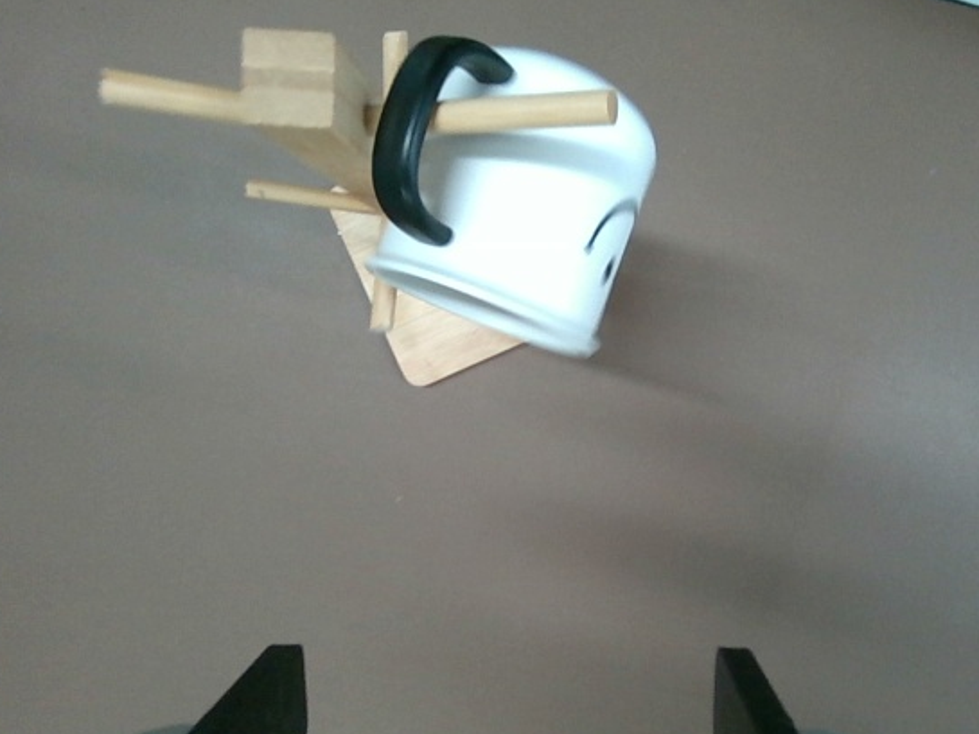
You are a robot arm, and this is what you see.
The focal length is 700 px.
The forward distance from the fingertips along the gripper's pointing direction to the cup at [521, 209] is 8 centimeters.
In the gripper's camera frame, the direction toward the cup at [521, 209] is up.
